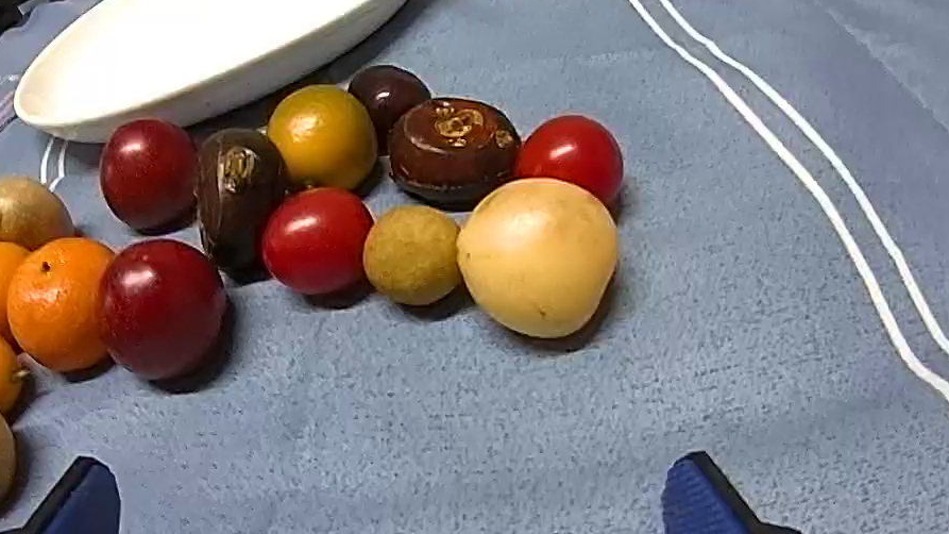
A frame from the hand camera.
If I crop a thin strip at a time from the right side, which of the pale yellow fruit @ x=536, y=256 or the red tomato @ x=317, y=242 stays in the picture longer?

the red tomato

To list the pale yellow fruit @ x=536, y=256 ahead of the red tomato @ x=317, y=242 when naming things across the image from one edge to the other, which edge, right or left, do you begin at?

right

